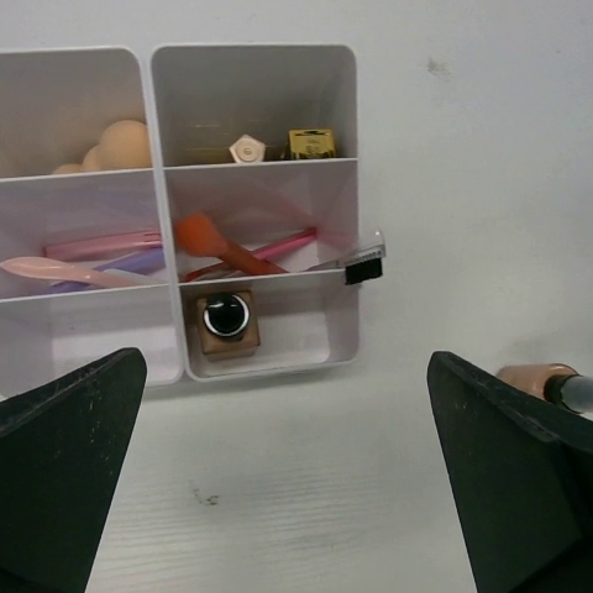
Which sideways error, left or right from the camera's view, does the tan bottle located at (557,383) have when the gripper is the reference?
Right

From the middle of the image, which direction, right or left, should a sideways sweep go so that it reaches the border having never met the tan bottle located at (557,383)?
Left

